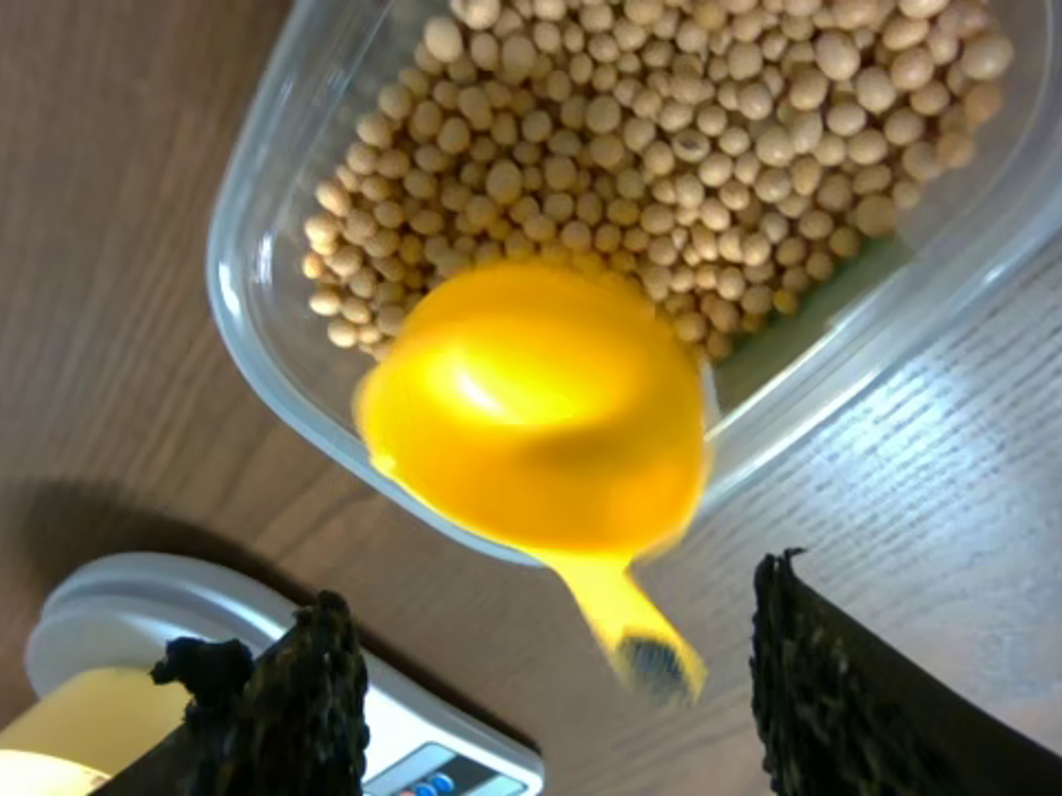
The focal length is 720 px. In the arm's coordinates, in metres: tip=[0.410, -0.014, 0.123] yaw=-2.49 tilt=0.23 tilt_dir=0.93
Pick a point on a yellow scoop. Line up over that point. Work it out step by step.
Yellow scoop: at (527, 410)
Spot straight below the gripper: (593, 448)
Error right in the image ≈ -0.014 m
Error up in the image ≈ 0.007 m
Image right, in the arm's axes = (cos(yaw), sin(yaw)) = (cos(-2.49), sin(-2.49)) = (-0.795, -0.606)
Image up, in the arm's axes = (-sin(yaw), cos(yaw)) = (0.606, -0.795)
Move = error right × image right + error up × image up = -0.014 × (-0.795, -0.606) + 0.007 × (0.606, -0.795) = (0.015, 0.003) m
Target = tip + move = (0.410, -0.014) + (0.015, 0.003) = (0.425, -0.011) m
Distance to move = √(0.015² + 0.003²) = 0.015 m
Lined up already (within 0.02 m)? 0.015 < 0.02, so yes
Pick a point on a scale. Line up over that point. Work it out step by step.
Scale: at (144, 598)
Spot straight below the gripper: (593, 448)
Error right in the image ≈ -0.180 m
Error up in the image ≈ -0.128 m
Image right, in the arm's axes = (cos(yaw), sin(yaw)) = (cos(-2.49), sin(-2.49)) = (-0.795, -0.606)
Image up, in the arm's axes = (-sin(yaw), cos(yaw)) = (0.606, -0.795)
Move = error right × image right + error up × image up = -0.180 × (-0.795, -0.606) + (-0.128) × (0.606, -0.795) = (0.066, 0.211) m
Target = tip + move = (0.410, -0.014) + (0.066, 0.211) = (0.476, 0.197) m
Distance to move = √(0.066² + 0.211²) = 0.221 m
Lined up already (within 0.02 m)? 0.221 ≥ 0.02, so no
